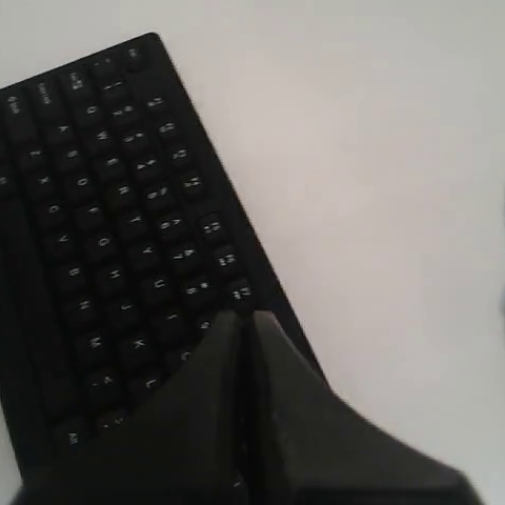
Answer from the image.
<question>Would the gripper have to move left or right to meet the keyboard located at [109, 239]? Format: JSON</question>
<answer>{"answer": "left"}</answer>
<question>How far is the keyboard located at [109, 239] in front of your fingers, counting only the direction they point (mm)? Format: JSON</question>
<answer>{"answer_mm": 149}</answer>
